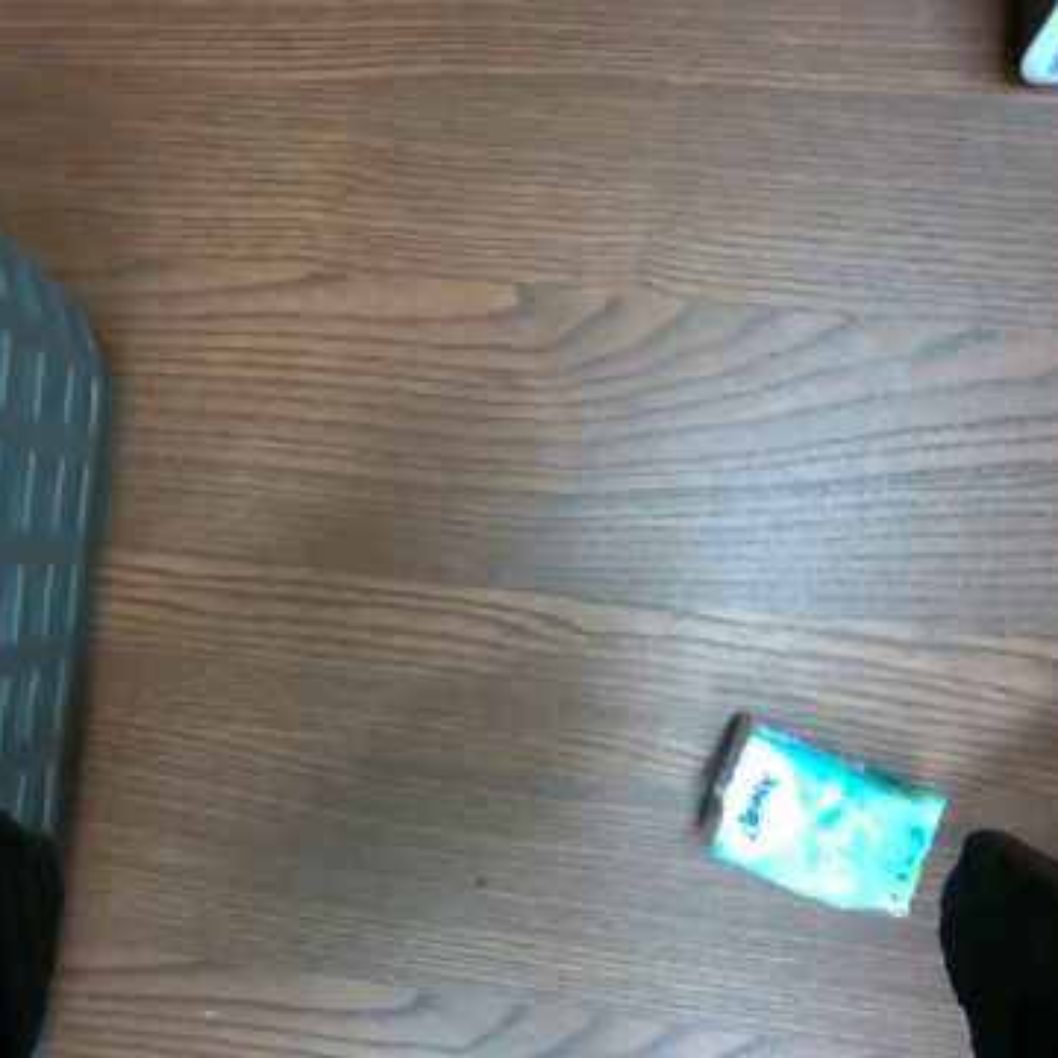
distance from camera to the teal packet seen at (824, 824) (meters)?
0.343
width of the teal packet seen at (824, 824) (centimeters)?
4.9
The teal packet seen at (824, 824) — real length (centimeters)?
7.6
